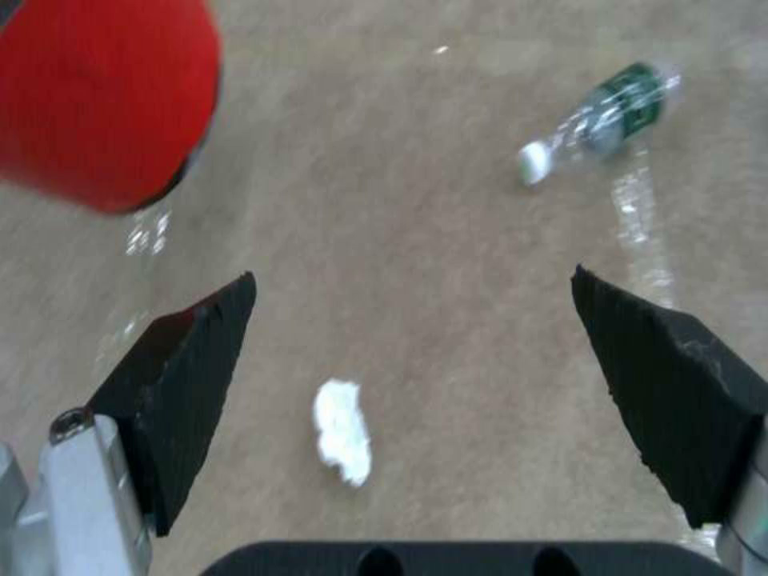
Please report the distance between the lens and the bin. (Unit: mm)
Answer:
210 mm
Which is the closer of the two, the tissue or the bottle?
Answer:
the tissue
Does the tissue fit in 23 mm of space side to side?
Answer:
no
